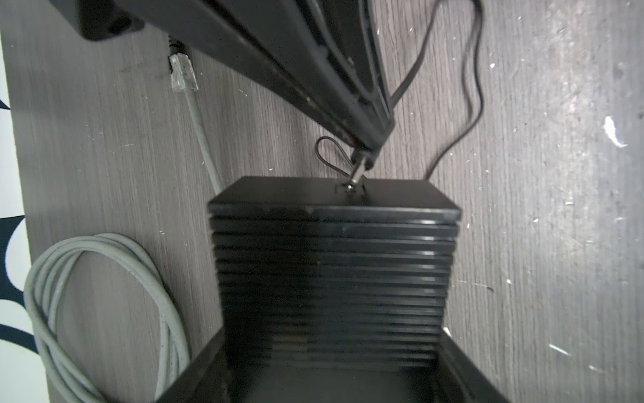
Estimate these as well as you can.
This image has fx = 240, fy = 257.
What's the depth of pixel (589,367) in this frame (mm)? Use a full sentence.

Along the camera's viewing axis, pixel (589,367) is 134 mm out.

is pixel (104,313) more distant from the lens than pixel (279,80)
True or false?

True

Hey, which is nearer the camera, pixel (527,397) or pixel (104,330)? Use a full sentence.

Weighing pixel (527,397) against pixel (104,330) for camera distance, the nearer is pixel (527,397).

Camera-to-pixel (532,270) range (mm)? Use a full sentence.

The depth at pixel (532,270) is 138 mm.

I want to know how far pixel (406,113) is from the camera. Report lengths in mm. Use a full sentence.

Pixel (406,113) appears at a camera distance of 149 mm.

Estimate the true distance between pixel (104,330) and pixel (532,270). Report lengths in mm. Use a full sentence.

Pixel (104,330) and pixel (532,270) are 383 mm apart.

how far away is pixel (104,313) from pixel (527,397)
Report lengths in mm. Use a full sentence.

Between pixel (527,397) and pixel (104,313), the distance is 368 mm.

